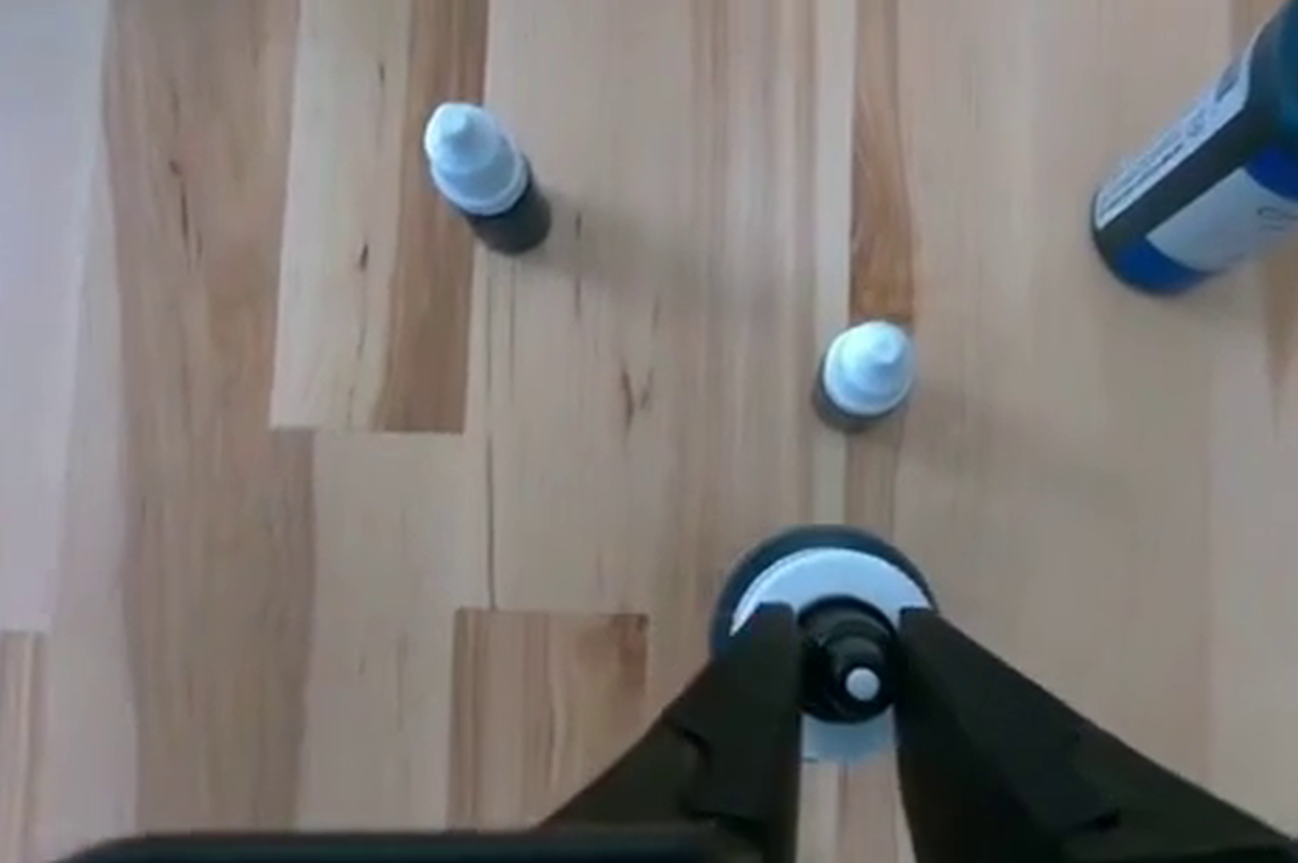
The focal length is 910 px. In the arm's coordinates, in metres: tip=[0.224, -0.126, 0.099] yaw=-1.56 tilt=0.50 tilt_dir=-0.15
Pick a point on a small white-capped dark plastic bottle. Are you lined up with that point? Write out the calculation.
Small white-capped dark plastic bottle: at (862, 685)
Where the gripper would land: (863, 657)
Gap right in the picture ≈ -0.003 m
Gap up in the picture ≈ -0.003 m
Picture right, in the arm's axes = (cos(yaw), sin(yaw)) = (cos(-1.56), sin(-1.56)) = (0.011, -1.000)
Picture up, in the arm's axes = (-sin(yaw), cos(yaw)) = (1.000, 0.011)
Move = gap right * picture right + gap up * picture up = -0.003 * (0.011, -1.000) + (-0.003) * (1.000, 0.011) = (-0.003, 0.003) m
New position = tip + move = (0.224, -0.126) + (-0.003, 0.003) = (0.221, -0.123) m
Length of the move = sqrt((-0.003)^2 + 0.003^2) = 0.004 m
Lined up (within 0.02 m)? 0.004 < 0.02, so yes
